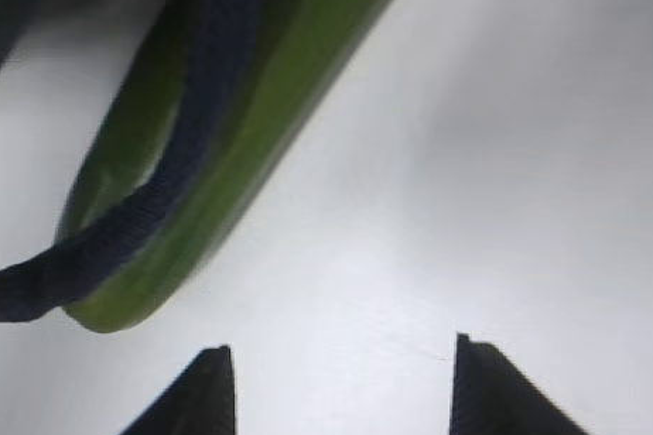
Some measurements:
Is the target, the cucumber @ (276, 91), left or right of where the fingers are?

Left.

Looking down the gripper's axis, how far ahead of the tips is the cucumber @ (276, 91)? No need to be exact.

8 cm.

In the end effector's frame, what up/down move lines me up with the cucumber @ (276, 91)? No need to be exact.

Up: 4 cm.

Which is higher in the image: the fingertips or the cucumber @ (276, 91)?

The cucumber @ (276, 91).

